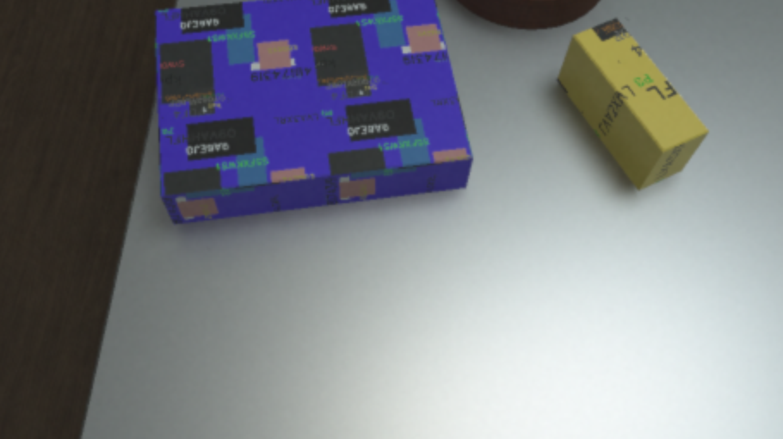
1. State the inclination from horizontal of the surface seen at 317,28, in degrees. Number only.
0
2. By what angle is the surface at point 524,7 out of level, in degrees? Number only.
89
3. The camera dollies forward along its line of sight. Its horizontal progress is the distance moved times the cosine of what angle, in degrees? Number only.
63
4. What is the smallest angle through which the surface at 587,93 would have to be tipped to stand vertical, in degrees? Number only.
0
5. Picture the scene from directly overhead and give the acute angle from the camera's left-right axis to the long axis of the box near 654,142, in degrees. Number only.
63
